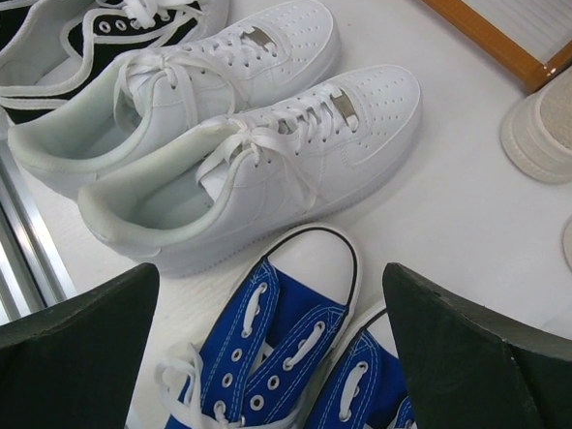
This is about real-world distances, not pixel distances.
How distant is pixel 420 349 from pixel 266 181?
0.16 m

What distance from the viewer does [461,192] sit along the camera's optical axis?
0.34 metres

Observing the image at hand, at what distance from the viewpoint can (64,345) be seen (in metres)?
0.08

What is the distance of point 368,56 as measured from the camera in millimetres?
378

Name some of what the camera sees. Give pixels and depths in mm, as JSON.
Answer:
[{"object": "blue shoe", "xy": [279, 366], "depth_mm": 252}]

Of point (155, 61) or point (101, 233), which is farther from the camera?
point (155, 61)

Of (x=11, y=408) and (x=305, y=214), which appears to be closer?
(x=11, y=408)

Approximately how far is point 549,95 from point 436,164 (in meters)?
0.10

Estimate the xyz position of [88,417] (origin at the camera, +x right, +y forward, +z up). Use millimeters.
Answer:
(-50, 92, -51)

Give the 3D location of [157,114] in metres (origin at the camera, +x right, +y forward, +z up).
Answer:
(-0.088, 0.259, 0.068)

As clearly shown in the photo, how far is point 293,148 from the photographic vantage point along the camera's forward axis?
0.26 metres

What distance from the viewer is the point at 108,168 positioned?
0.26 meters

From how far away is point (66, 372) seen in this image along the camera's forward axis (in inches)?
3.23

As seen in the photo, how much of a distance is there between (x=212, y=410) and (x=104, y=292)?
170mm

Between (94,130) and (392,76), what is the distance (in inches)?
9.45

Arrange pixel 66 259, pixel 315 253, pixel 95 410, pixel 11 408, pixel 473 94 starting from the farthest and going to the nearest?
pixel 473 94 > pixel 66 259 > pixel 315 253 > pixel 95 410 > pixel 11 408

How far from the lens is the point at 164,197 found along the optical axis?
0.28 m

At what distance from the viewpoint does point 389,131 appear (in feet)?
0.99
